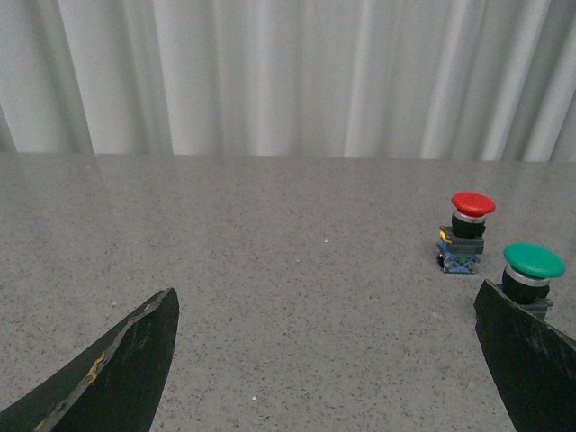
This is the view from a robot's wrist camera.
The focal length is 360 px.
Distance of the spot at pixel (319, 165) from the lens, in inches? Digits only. 24.3
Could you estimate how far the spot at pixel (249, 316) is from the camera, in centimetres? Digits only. 30.6
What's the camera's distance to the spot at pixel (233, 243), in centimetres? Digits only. 40.3
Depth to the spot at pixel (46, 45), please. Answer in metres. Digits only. 0.609
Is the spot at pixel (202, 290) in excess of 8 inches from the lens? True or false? true
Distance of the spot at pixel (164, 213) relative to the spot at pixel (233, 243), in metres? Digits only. 0.120
